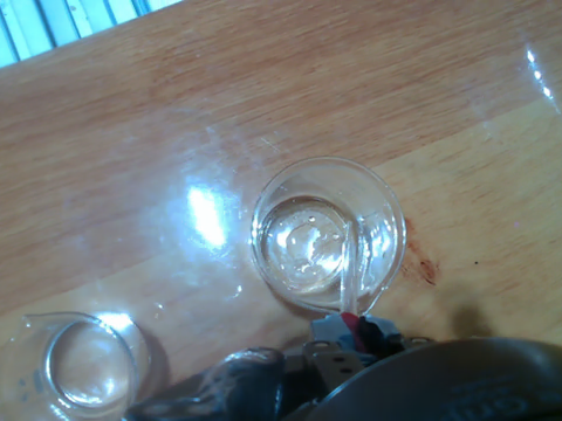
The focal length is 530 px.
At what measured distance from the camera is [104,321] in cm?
35.4

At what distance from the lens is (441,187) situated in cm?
38.5

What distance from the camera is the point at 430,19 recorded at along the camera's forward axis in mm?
399

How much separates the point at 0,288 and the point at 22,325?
30mm

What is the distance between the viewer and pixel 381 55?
0.39m

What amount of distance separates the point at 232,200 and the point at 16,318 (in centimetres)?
16.5

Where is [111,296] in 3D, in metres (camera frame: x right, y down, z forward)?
(-0.115, 0.059, 0.357)

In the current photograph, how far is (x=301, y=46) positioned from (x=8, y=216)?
0.24 m

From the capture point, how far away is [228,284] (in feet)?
1.20

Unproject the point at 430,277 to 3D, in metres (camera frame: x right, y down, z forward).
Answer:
(0.105, 0.047, 0.377)

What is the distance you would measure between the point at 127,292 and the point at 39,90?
15.6 centimetres

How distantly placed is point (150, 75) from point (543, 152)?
0.29 m

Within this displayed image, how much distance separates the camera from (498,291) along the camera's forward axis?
1.246 feet

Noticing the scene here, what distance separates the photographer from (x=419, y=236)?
0.38 meters

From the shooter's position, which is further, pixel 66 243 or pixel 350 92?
pixel 350 92

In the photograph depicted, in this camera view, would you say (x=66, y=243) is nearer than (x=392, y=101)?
Yes

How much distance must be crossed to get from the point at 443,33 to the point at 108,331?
1.048ft

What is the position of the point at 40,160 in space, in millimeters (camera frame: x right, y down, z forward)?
(-167, -35, 364)

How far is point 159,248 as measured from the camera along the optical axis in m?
0.36

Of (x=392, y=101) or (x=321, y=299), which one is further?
(x=392, y=101)

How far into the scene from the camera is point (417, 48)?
0.40m
